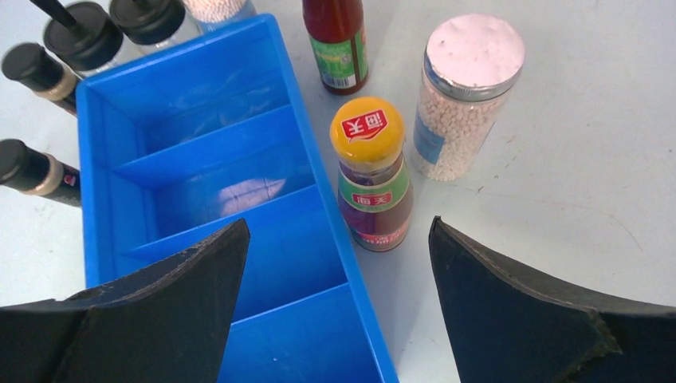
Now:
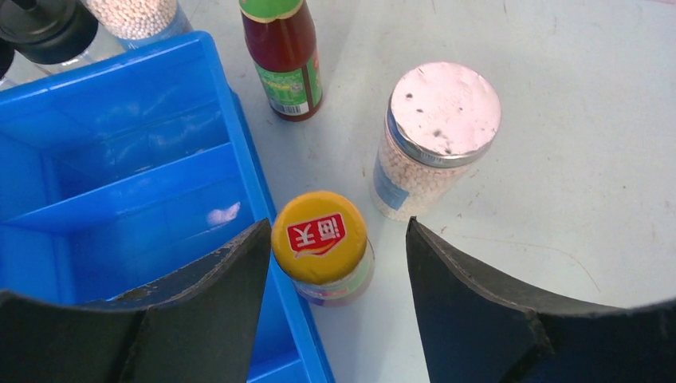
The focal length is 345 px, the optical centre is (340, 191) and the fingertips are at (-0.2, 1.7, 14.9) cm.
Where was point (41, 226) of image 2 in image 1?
[135, 177]
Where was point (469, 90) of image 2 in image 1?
[495, 34]
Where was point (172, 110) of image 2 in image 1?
[240, 87]
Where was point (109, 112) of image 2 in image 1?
[190, 88]
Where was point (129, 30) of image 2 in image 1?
[210, 14]
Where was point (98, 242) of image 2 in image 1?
[175, 196]
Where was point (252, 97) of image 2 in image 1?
[305, 76]
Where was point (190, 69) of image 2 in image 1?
[257, 48]
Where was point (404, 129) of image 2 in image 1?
[437, 68]
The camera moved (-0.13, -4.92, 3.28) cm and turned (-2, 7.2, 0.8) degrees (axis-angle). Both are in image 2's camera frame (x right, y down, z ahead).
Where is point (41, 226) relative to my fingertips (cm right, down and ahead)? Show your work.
Same point in image 1: (135, 177)
Lens distortion: small
With the camera's turn undone = (135, 177) rotated by (2, -7.2, -0.8) degrees = (70, 167)
Shift in y = 167 - 226 = -59 px
Pixels from centre = 167 - 191 = -24 px
Depth = (focal length * move down - pixels from centre * move ahead) / shift = (345 * (-4.92) - (-24) * 3.28) / (-59) = (-1697.4 - (-78.72)) / (-59) = -1618.68 / (-59) = 27.4 cm
Right of the camera ≈ -24.1 cm
Down from the camera ≈ 2.8 cm
Offset = (right, down, depth) - fingertips = (-24.1, 2.8, 27.4) - (-0.2, 1.7, 14.9) = (-23.9, 1.1, 12.5) cm
Between the fingers? no
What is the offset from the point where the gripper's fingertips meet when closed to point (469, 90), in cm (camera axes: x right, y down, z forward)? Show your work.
Same point in image 1: (495, 34)
Lens distortion: small
With the camera's turn undone = (495, 34) rotated by (2, -7.2, -0.8) degrees = (445, 25)
Shift in y = 25 - 90 = -65 px
Pixels from centre = 25 - 191 = -166 px
Depth = (focal length * move down - pixels from centre * move ahead) / shift = (345 * (-4.92) - (-166) * 3.28) / (-65) = (-1697.4 - (-544.48)) / (-65) = -1152.92 / (-65) = 17.7 cm
Right of the camera = (x - centre x) * depth / focal length = (469 - 340) * 17.7 / 345 = 6.6 cm
Down from the camera = (y - centre y) * depth / focal length = (90 - 191) * 17.7 / 345 = -5.2 cm
Offset = (right, down, depth) - fingertips = (6.6, -5.2, 17.7) - (-0.2, 1.7, 14.9) = (6.8, -6.9, 2.8) cm
Between the fingers? no
